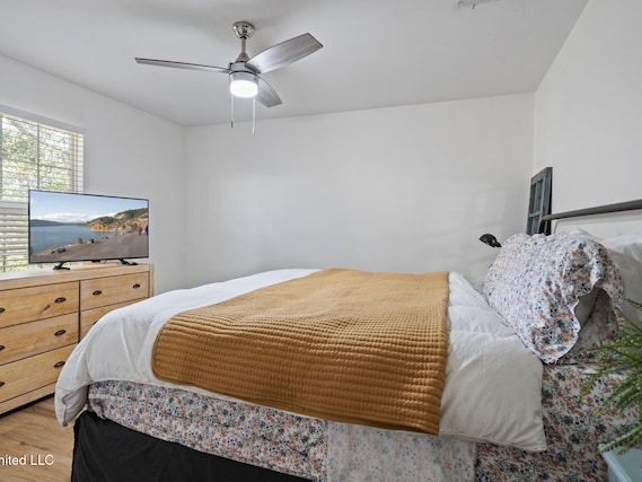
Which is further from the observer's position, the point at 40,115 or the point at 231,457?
the point at 40,115

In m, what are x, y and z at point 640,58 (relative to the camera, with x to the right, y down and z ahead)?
(1.34, -0.77, 1.48)

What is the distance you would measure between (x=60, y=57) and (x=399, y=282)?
3.05m

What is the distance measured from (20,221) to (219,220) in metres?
1.98

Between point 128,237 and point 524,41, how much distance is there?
11.8ft

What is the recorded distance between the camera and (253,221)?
4226mm

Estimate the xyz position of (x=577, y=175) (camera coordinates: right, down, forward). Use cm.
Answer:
(160, -41, 219)

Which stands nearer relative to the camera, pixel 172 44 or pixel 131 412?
pixel 131 412

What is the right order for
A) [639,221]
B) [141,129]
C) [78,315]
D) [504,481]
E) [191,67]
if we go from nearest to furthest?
[504,481], [639,221], [191,67], [78,315], [141,129]

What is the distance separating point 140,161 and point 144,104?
0.62 m

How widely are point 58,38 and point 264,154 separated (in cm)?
215

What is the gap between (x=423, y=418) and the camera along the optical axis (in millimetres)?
981

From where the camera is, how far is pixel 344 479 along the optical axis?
1.11 m

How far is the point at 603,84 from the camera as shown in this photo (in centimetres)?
183

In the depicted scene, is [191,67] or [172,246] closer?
[191,67]

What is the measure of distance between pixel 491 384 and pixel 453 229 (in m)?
2.66

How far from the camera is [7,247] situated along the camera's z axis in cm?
266

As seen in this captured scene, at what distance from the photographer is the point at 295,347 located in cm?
120

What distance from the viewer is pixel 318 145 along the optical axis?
12.9ft

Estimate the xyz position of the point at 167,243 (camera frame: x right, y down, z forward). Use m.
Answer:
(-1.89, 0.03, 4.24)

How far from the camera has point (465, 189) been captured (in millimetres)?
3465

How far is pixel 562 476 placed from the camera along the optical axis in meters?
1.01

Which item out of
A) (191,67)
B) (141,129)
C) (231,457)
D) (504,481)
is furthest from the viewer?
(141,129)
